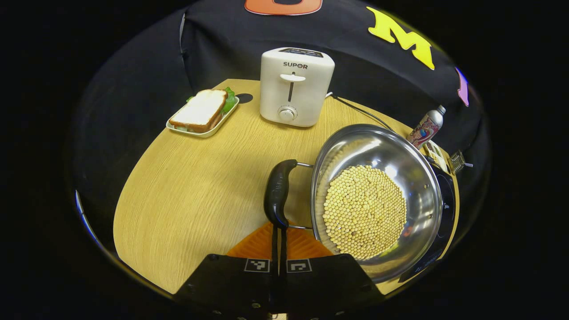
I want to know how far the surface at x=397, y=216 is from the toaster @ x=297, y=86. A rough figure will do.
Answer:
12 inches.
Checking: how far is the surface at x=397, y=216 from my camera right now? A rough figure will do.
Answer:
7 inches.
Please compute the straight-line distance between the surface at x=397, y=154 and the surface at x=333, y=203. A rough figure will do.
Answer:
6 inches.
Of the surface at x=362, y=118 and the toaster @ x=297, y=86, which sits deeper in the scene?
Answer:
The surface at x=362, y=118.
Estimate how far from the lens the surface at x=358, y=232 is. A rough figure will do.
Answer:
6 inches.
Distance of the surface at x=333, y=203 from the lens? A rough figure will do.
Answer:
7 inches.
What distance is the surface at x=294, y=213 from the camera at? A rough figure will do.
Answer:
7 inches.
